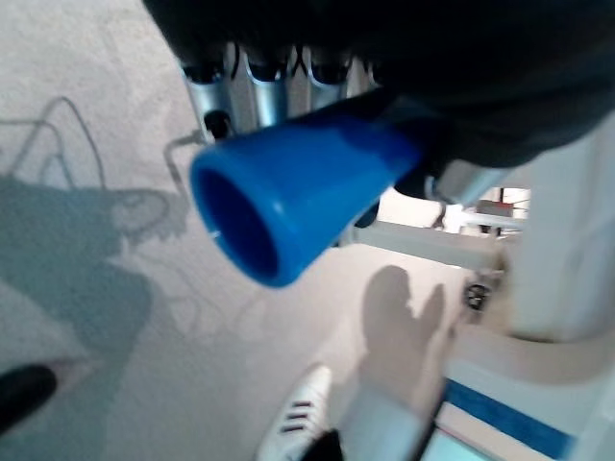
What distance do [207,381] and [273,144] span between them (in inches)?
24.08

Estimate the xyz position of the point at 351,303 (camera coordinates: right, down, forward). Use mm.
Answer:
(104, 160, 852)

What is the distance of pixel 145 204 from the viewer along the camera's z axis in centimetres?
45.0

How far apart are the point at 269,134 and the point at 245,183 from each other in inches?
0.67

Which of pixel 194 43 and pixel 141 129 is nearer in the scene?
pixel 194 43

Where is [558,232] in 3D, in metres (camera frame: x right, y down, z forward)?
(0.189, -0.011, 0.235)

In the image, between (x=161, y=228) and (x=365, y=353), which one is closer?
(x=161, y=228)

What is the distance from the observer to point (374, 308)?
94.3cm

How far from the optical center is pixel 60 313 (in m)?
0.404

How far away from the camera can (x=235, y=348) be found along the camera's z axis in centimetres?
60.8

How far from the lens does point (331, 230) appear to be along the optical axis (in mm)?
72

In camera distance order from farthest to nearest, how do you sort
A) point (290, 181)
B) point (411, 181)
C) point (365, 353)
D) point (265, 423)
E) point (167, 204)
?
point (365, 353) > point (265, 423) > point (167, 204) > point (411, 181) > point (290, 181)

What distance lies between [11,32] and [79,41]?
66mm

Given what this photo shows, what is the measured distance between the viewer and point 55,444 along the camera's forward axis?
0.422 m

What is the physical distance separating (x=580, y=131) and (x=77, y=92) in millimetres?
495

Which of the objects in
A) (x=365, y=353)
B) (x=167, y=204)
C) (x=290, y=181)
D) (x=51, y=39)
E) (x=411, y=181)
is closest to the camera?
(x=290, y=181)

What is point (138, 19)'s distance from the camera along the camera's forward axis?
0.402m

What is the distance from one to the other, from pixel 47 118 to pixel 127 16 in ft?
0.553

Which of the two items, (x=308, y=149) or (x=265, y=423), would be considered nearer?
(x=308, y=149)

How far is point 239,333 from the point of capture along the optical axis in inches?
24.01

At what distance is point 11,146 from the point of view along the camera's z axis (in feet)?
1.120

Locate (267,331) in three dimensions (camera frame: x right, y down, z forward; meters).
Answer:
(-0.102, 0.184, 0.658)

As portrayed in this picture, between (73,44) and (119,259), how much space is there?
27.5 centimetres
